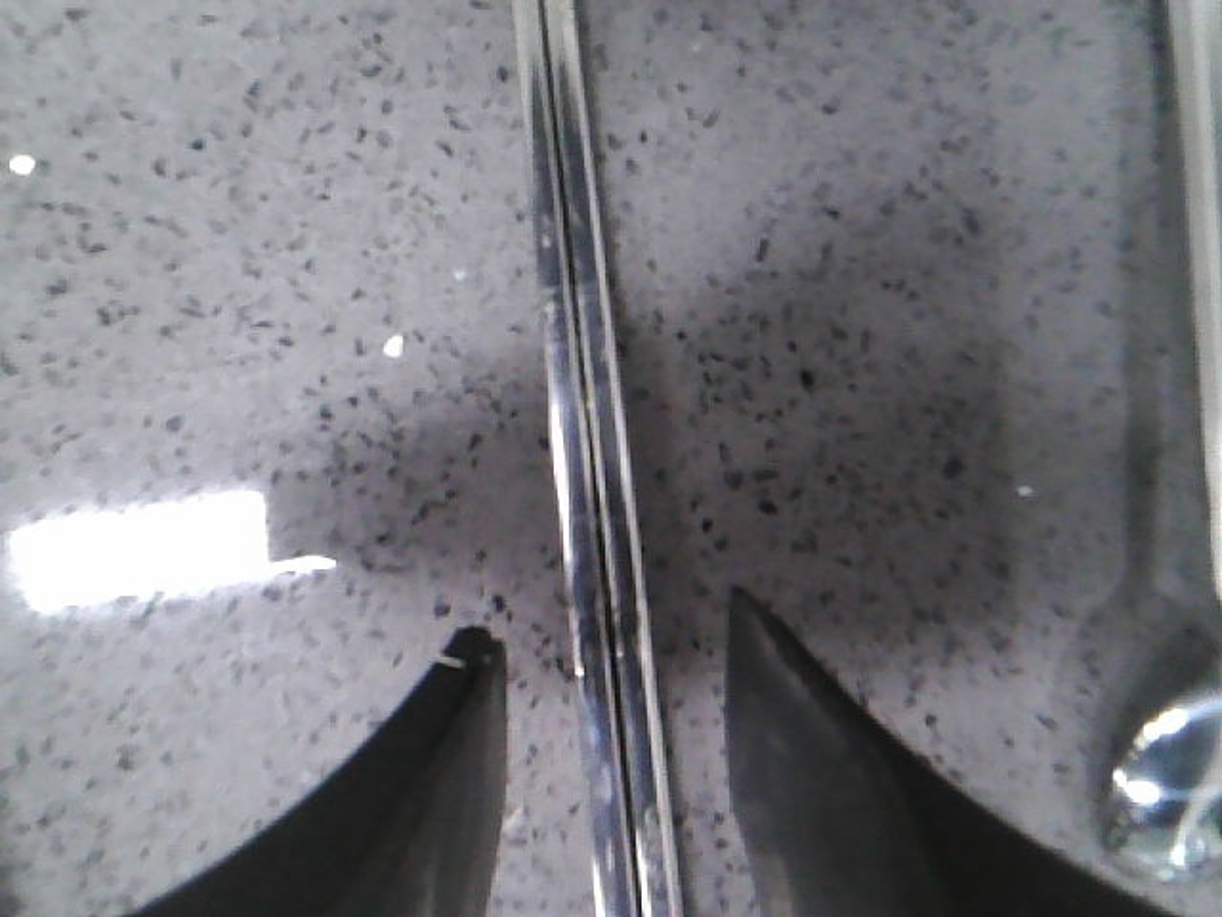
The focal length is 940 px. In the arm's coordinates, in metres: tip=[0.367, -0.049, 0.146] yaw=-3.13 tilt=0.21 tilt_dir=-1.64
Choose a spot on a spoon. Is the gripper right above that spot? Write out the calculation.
Spoon: pixel (1165, 791)
Spot straight below the gripper: (623, 611)
Offset right in the picture ~ 0.090 m
Offset up in the picture ~ -0.036 m
Picture right, in the arm's axes = (cos(yaw), sin(yaw)) = (cos(-3.13), sin(-3.13)) = (-1.000, -0.012)
Picture up, in the arm's axes = (-sin(yaw), cos(yaw)) = (0.012, -1.000)
Move = offset right * picture right + offset up * picture up = 0.090 * (-1.000, -0.012) + (-0.036) * (0.012, -1.000) = (-0.090, 0.035) m
New position = tip + move = (0.367, -0.049) + (-0.090, 0.035) = (0.277, -0.014) m
Distance to move = sqrt((-0.090)**2 + 0.035**2) = 0.097 m
Lined up (within 0.02 m)? 0.097 >= 0.02, so no
